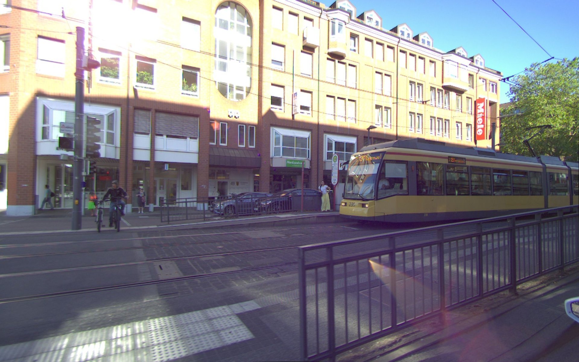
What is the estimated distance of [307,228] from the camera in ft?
35.6

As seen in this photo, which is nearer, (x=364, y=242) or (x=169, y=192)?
(x=364, y=242)

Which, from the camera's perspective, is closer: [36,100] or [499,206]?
[499,206]

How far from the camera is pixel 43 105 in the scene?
18.0 metres

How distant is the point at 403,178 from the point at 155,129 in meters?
16.3

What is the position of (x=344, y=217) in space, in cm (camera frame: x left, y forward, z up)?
(-209, 1167, -128)

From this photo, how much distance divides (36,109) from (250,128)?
558 inches

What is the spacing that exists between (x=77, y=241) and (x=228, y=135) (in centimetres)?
1631

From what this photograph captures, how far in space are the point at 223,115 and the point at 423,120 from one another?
2283 cm

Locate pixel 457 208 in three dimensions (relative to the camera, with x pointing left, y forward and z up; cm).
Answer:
(-711, 1269, -105)

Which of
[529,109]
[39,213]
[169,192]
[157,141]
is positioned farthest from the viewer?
[529,109]

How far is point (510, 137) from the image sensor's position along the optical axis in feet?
162

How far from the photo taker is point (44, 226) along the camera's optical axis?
1069 cm

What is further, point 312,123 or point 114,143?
point 312,123

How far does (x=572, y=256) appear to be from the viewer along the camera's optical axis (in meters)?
4.78

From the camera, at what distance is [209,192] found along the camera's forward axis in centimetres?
2474

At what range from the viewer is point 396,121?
102ft

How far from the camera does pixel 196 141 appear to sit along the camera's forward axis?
21.4m

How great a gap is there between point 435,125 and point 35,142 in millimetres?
36191

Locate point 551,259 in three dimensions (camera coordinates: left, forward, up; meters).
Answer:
(-3.79, 4.34, -1.08)

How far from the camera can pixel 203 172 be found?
2134 cm

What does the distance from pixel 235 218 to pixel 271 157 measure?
40.3 feet

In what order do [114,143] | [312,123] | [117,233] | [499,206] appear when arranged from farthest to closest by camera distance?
[312,123]
[114,143]
[499,206]
[117,233]
